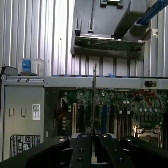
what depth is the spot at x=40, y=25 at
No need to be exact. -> 392 mm
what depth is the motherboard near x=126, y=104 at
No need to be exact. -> 373 mm
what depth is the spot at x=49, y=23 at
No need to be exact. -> 393 mm
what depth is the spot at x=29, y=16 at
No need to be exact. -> 392 mm
